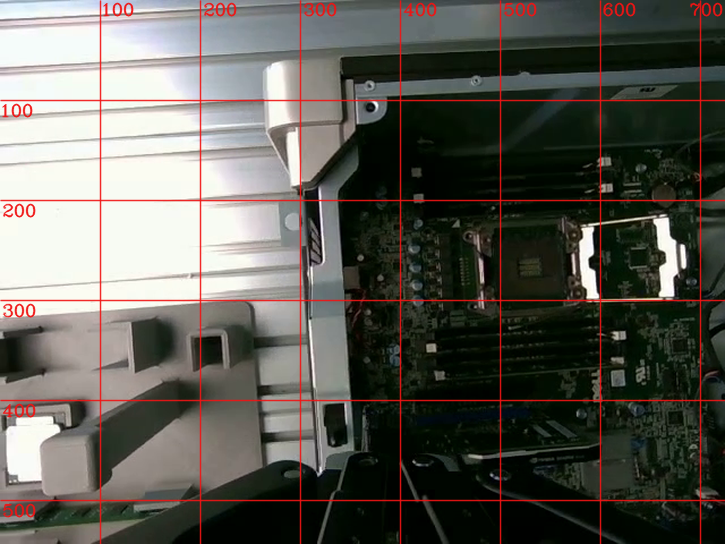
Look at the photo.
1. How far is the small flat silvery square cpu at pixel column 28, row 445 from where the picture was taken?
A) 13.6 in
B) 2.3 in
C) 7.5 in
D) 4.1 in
A)
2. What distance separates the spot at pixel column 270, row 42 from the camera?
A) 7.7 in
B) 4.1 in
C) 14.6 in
C)
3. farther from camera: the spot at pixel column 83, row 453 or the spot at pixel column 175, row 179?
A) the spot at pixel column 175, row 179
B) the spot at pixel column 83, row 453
A)
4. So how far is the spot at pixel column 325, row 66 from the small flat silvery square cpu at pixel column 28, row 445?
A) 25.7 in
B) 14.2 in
B)
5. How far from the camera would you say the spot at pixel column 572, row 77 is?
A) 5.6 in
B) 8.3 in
B)
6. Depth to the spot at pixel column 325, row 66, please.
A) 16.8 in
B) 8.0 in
B)
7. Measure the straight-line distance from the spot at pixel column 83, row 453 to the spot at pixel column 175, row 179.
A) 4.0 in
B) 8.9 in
B)
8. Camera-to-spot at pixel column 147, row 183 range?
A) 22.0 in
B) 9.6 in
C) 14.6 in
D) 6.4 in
C)
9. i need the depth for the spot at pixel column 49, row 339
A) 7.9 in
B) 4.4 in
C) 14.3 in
C)
